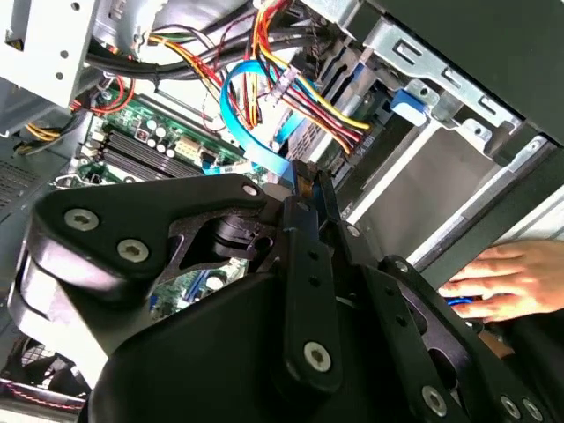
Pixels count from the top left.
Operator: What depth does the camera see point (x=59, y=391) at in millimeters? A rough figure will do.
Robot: 315mm
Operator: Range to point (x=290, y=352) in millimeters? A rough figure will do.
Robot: 63mm
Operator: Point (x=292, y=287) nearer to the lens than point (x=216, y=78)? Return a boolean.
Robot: true
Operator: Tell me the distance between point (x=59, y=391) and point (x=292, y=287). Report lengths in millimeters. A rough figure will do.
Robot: 346mm
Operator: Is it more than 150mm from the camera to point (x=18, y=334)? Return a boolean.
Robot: true
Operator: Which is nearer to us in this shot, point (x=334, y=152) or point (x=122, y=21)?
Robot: point (x=334, y=152)
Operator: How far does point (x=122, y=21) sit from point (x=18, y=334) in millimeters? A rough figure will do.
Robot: 312mm
